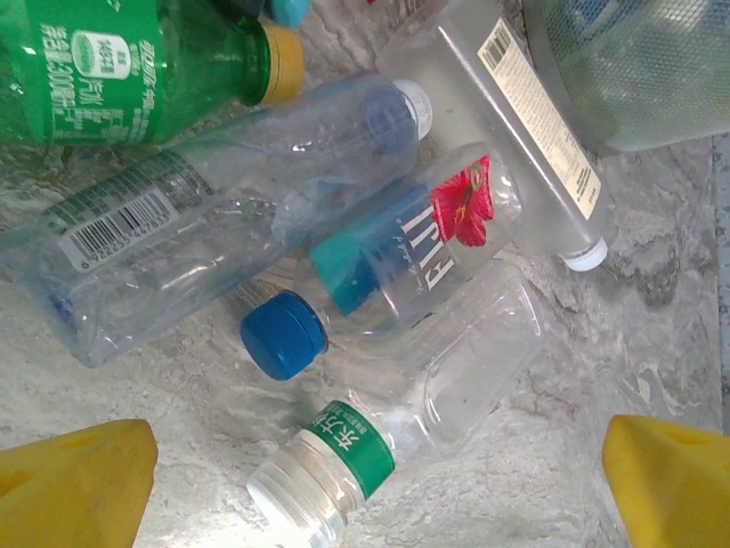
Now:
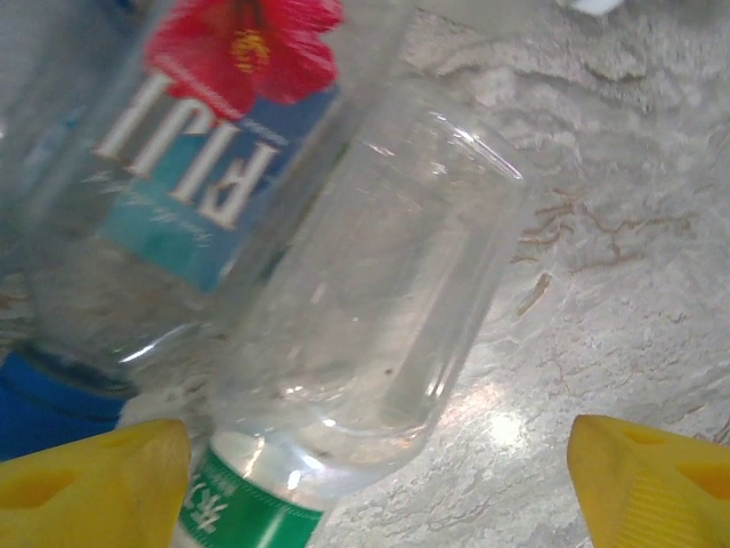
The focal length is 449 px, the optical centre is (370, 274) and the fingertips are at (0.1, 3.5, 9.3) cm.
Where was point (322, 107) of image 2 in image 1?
[473, 254]
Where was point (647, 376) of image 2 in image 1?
[527, 498]
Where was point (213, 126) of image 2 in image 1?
[438, 239]
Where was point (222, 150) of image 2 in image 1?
[438, 252]
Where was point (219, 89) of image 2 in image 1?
[444, 224]
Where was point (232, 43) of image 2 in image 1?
[456, 207]
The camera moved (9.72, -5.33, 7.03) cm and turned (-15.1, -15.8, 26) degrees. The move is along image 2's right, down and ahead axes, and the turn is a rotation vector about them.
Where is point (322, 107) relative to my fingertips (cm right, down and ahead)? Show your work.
In image 1: (473, 254)
Lens distortion: small
With the camera's turn undone = (473, 254) rotated by (15.1, 15.8, -26) degrees = (571, 42)
Parallax in x = 571 - 322 = 249 px
Pixels from centre = 571 - 370 = 201 px
Depth = (focal length × move right - pixels from centre × move ahead) / parallax = (449 × 9.72 - 201 × 7.03) / 249 = (4364.28 - 1413.03) / 249 = 2951.25 / 249 = 11.9 cm
Right of the camera = (x - centre x) × depth / focal length = (322 - 370) × 11.9 / 449 = -1.3 cm
Down from the camera = (y - centre y) × depth / focal length = (107 - 274) × 11.9 / 449 = -4.4 cm
Offset = (right, down, depth) - fingertips = (-1.3, -4.4, 11.9) - (0.1, 3.5, 9.3) = (-1.4, -7.9, 2.6) cm
Between the fingers? no
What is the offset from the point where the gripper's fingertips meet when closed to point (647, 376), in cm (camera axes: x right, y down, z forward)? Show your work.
In image 1: (527, 498)
Lens distortion: small
With the camera's turn undone = (527, 498) rotated by (15.1, 15.8, -26) degrees = (732, 267)
Parallax in y = 267 - 376 = -109 px
Pixels from centre = 267 - 274 = -7 px
Depth = (focal length × move down - pixels from centre × move ahead) / parallax = (449 × (-5.33) - (-7) × 7.03) / (-109) = (-2393.17 - (-49.21)) / (-109) = -2343.96 / (-109) = 21.5 cm
Right of the camera = (x - centre x) × depth / focal length = (647 - 370) × 21.5 / 449 = 13.3 cm
Down from the camera = (y - centre y) × depth / focal length = (376 - 274) × 21.5 / 449 = 4.9 cm
Offset = (right, down, depth) - fingertips = (13.3, 4.9, 21.5) - (0.1, 3.5, 9.3) = (13.2, 1.4, 12.2) cm
Between the fingers? no
